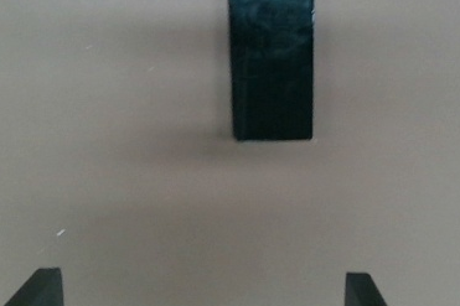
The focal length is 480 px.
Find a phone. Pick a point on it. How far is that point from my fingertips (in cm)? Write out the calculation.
Where the fingertips would meet: at (208, 283), depth: about 16.4 cm
Phone: at (272, 48), depth: about 40.4 cm
Forward = object depth - fingertip depth = 40.4 - 16.4 = 24.0 cm
Right of the fingertips: about 3.8 cm
Down from the fingertips: about -11.0 cm
Straight-line distance = sqrt(forward^2 + right^2 + down^2) = sqrt(24.0^2 + 3.8^2 + (-11.0)^2) = 26.7 cm
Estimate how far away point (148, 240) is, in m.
0.459
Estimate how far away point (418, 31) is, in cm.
41.5
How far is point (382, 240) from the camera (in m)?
0.471
